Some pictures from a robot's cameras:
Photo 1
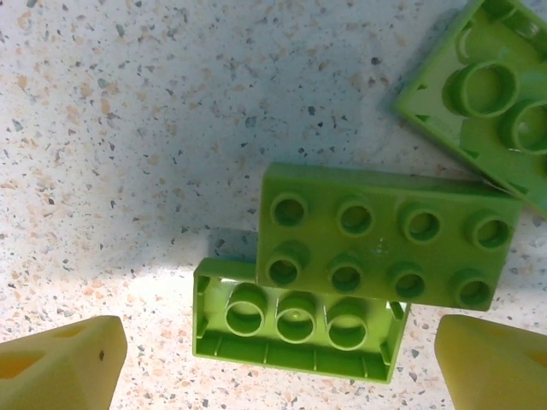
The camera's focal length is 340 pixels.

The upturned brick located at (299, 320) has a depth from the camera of 4.3 in.
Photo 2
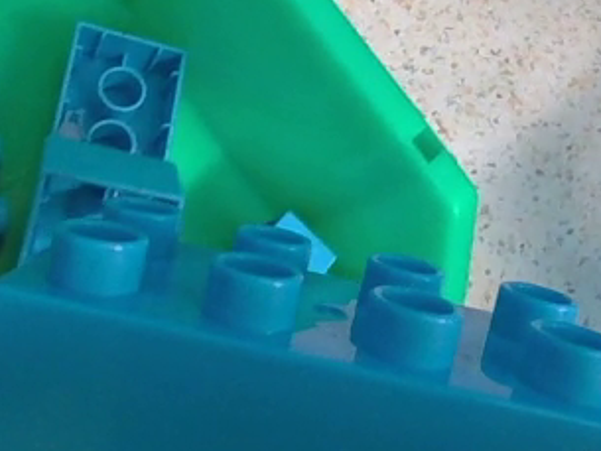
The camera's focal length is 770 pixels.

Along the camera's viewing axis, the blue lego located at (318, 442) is 2.8 in out.
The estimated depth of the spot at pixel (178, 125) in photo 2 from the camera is 9.3 in.
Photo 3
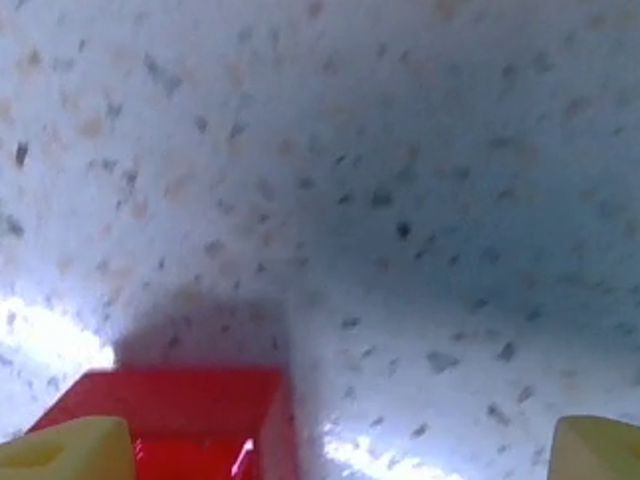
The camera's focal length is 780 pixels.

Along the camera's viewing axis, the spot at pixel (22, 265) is 4.9 in out.
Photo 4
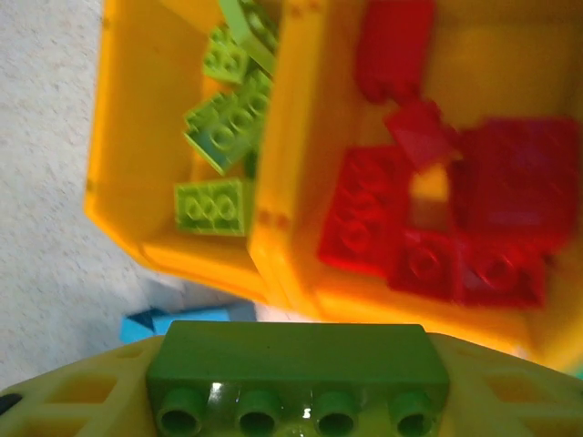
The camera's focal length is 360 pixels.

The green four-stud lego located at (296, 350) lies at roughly 3.0 in from the camera.
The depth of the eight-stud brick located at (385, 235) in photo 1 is 3.3 in.
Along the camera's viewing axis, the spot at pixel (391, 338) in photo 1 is 4.2 in out.
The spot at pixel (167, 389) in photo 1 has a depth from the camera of 5.2 in.
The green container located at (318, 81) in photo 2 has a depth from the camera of 7.2 in.
